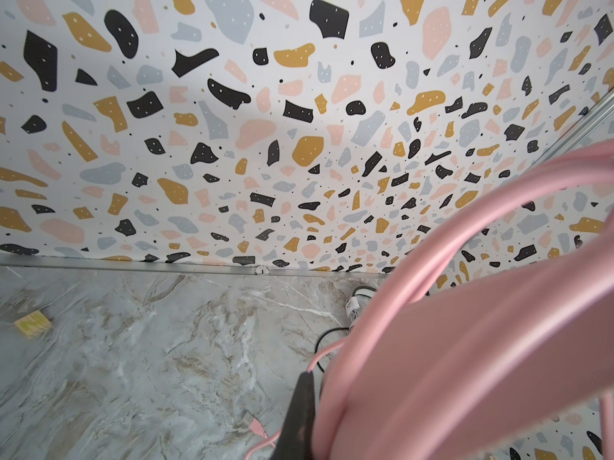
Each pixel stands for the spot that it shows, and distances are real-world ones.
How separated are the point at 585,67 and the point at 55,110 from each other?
3.004 ft

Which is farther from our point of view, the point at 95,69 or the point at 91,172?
the point at 91,172

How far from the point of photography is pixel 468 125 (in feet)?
1.76

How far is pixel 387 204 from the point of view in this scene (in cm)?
65.6

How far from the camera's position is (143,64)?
35.7 cm

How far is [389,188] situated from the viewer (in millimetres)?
619

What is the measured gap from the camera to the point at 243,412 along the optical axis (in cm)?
46.3

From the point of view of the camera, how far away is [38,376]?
15.90 inches

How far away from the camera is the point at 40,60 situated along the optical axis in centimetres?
33.4

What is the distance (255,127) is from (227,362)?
1.351 feet

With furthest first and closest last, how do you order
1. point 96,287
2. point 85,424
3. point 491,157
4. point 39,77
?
point 491,157 → point 96,287 → point 85,424 → point 39,77

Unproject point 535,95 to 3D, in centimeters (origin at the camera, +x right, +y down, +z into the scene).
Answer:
(48.0, -26.4, 51.8)

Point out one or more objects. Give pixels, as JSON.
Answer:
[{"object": "pink band", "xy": [521, 338]}]

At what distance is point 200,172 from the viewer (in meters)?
0.48

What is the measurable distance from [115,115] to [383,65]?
40.2 centimetres

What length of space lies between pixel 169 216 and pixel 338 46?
16.34 inches

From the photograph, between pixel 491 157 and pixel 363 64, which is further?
pixel 491 157

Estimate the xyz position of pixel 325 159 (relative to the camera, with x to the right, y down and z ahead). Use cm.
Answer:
(4.0, -13.0, 52.1)
